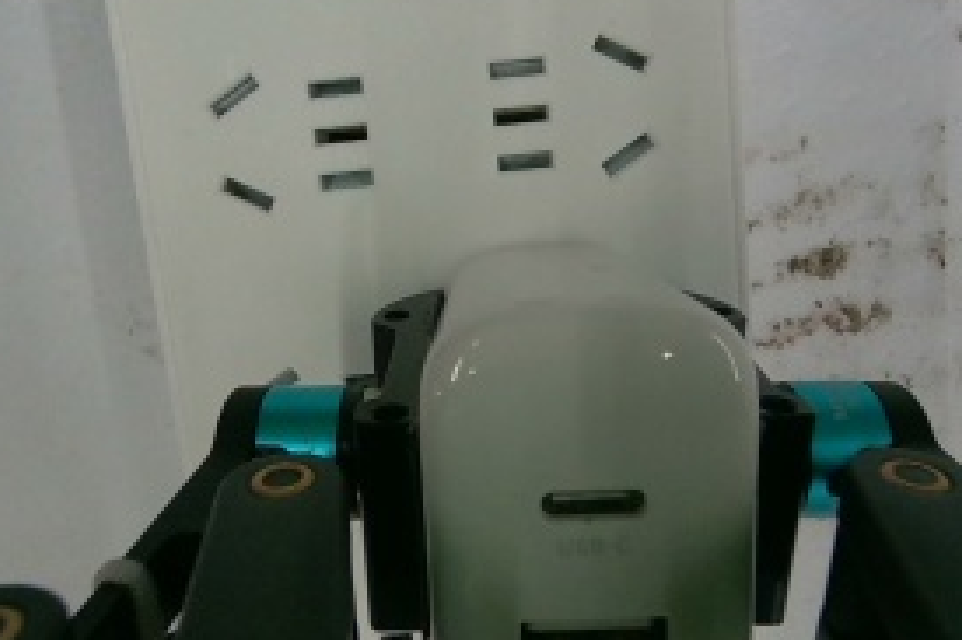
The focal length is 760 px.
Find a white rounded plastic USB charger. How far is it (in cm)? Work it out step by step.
Position in the image: (589, 484)
Edge pixels: (425, 486), (757, 486)
Apparent size = 757 - 425 = 332 px
Real size ≈ 3.1 cm
Distance from the camera = focal length · real size / apparent size = 760 · 3.1 / 332 = 7.1 cm
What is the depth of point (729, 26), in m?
0.103
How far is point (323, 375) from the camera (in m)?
0.113
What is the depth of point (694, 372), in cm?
6.7
